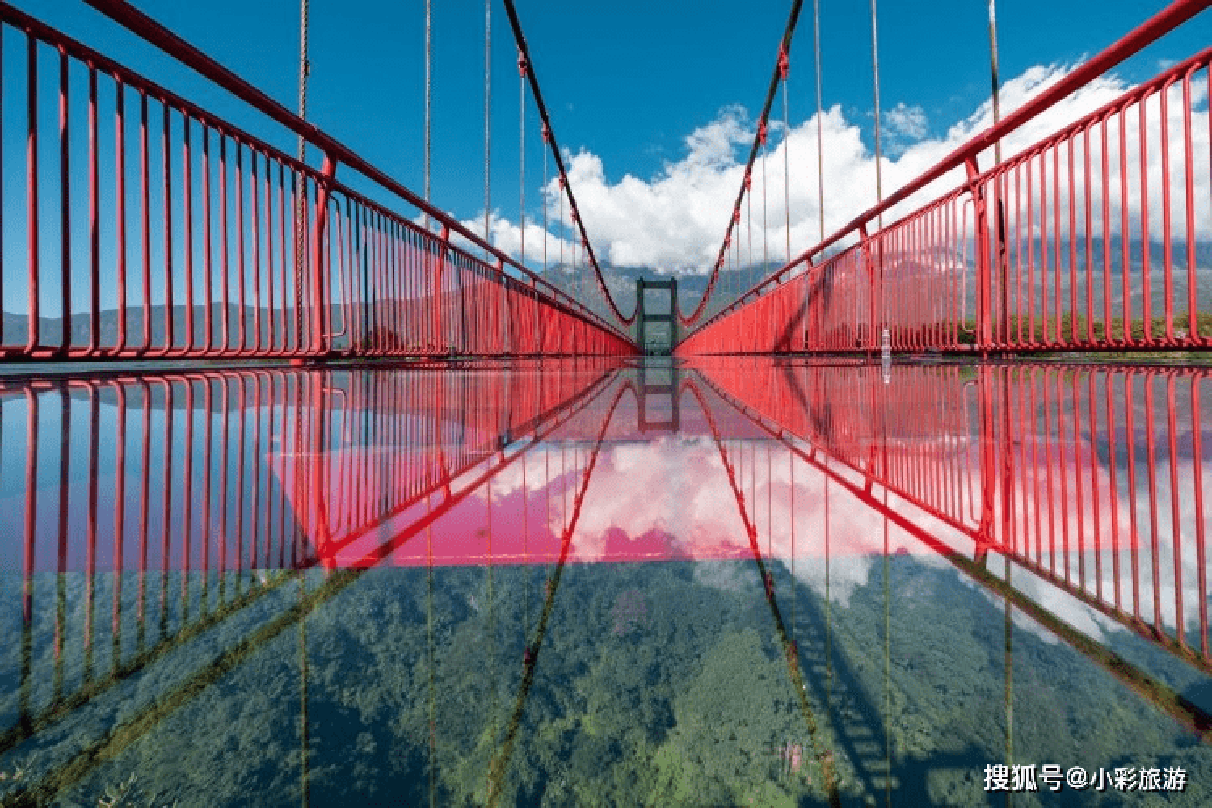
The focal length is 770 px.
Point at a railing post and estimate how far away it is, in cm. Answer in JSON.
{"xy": [320, 259], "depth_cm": 488.7}
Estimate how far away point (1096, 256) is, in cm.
452.8
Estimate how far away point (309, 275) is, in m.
4.871
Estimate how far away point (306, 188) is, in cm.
484.8
